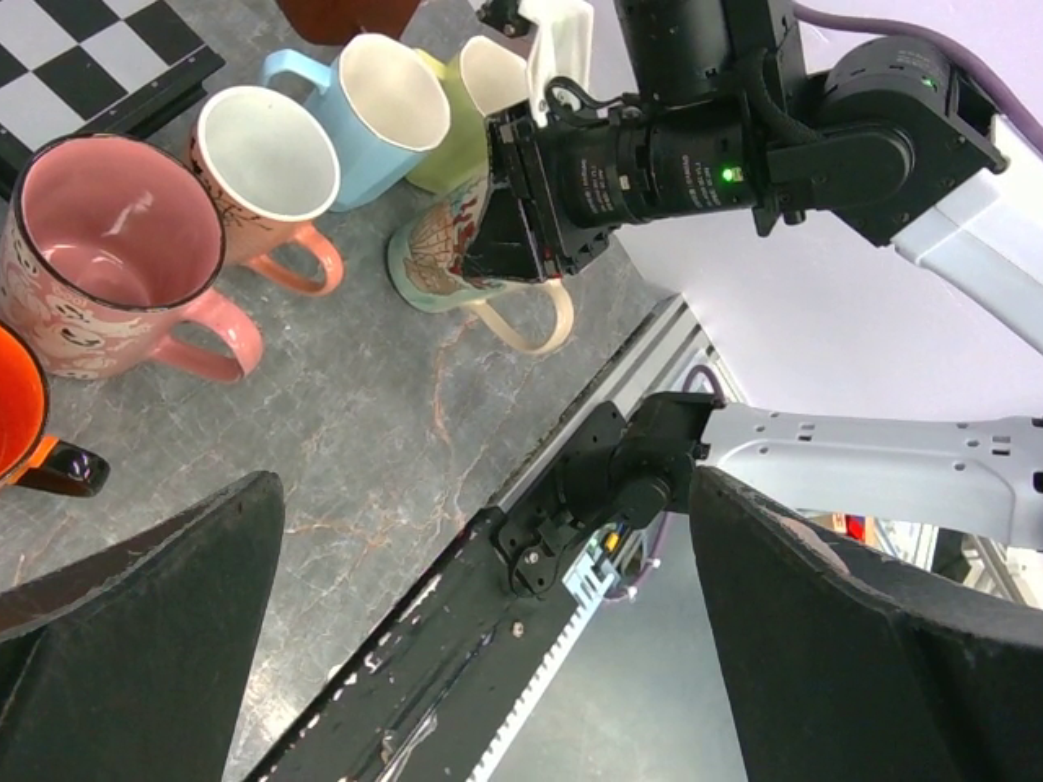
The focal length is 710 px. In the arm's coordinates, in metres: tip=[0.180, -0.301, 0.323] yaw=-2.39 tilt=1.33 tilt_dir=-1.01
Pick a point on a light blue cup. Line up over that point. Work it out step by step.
Light blue cup: pixel (377, 101)
Where the gripper would land: (132, 597)
Error right in the image ≈ 0.075 m
Error up in the image ≈ 0.313 m
Image right, in the arm's axes = (cos(yaw), sin(yaw)) = (cos(-2.39), sin(-2.39)) = (-0.731, -0.683)
Image up, in the arm's axes = (-sin(yaw), cos(yaw)) = (0.683, -0.731)
Move = error right × image right + error up × image up = 0.075 × (-0.731, -0.683) + 0.313 × (0.683, -0.731) = (0.159, -0.280) m
Target = tip + move = (0.180, -0.301) + (0.159, -0.280) = (0.339, -0.581) m
Length of the move = √(0.159² + (-0.280)²) = 0.322 m
Lined up before the move (within 0.02 m)? 0.322 ≥ 0.02, so no
